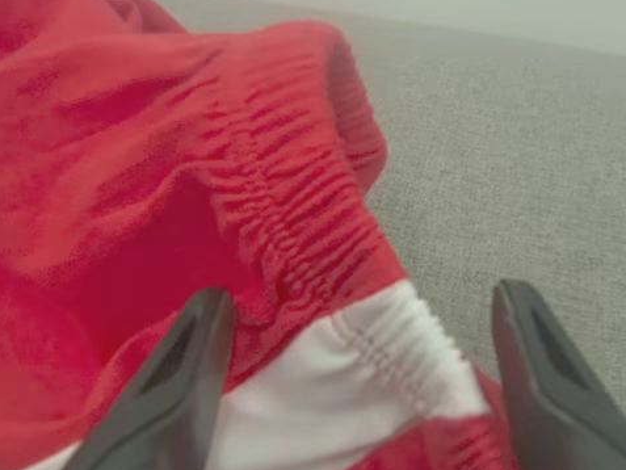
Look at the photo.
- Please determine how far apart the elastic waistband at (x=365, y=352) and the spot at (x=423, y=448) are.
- It's about 15 millimeters.
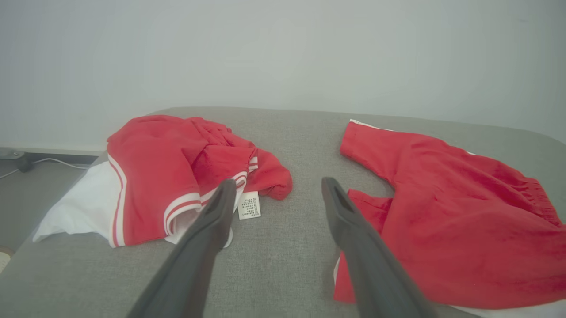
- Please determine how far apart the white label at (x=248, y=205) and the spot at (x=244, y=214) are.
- It's about 12 millimeters.
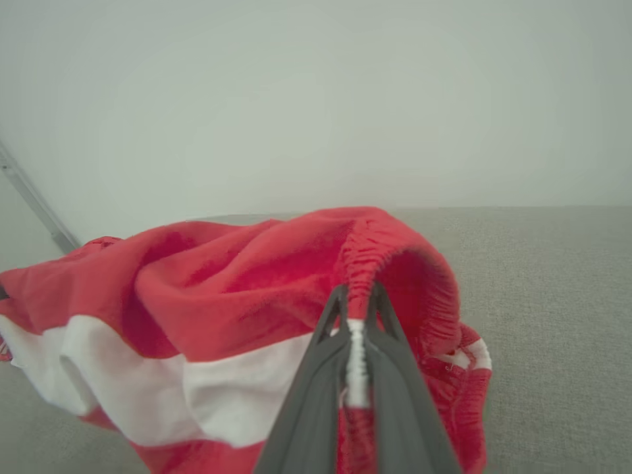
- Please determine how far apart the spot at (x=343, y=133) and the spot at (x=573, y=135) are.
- It's about 392 millimeters.
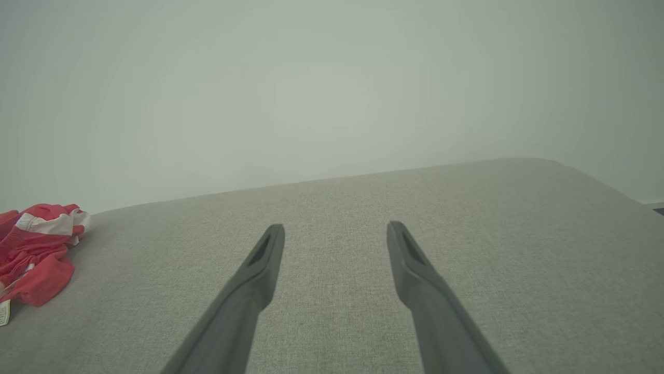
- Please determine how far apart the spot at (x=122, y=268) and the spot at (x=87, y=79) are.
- It's about 596 millimeters.
